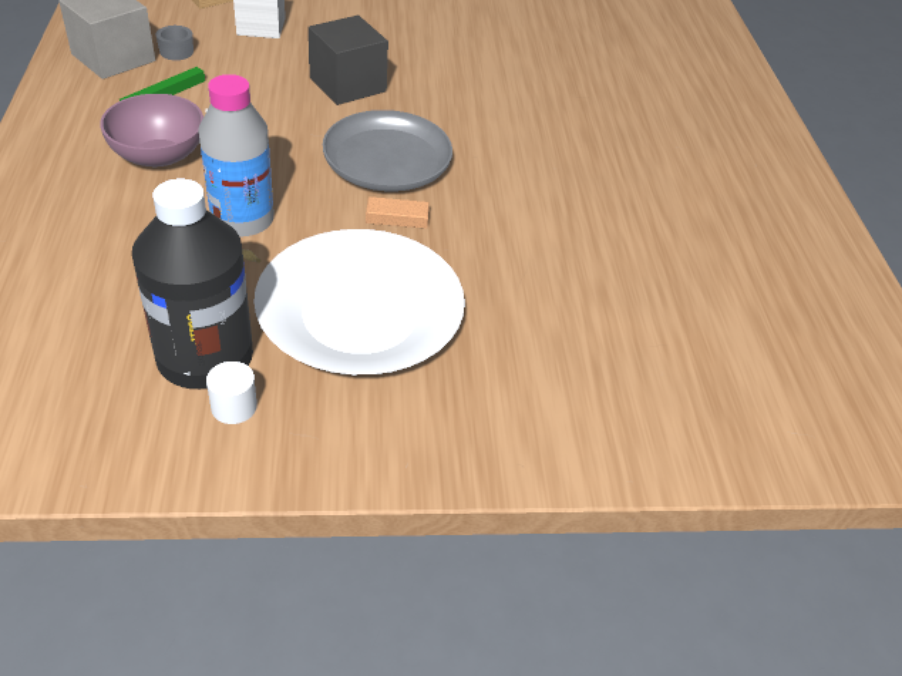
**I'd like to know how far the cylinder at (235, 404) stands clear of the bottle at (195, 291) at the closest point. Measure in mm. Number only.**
6

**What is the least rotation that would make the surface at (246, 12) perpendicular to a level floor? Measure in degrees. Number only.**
0

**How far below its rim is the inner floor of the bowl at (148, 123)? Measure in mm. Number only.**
33

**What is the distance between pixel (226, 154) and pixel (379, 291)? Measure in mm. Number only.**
155

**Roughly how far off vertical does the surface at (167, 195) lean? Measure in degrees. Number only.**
90

